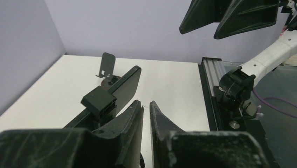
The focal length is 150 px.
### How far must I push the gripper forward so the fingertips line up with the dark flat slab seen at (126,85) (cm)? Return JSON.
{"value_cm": 3.7}

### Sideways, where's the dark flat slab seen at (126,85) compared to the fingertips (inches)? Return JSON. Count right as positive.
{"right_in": -1.0}

